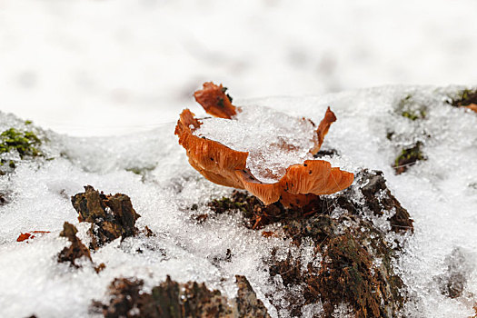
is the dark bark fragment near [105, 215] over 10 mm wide Yep
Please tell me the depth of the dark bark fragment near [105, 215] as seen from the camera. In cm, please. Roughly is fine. 17 cm
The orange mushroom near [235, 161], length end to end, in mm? 62 mm
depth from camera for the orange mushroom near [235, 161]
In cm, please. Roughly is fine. 18 cm
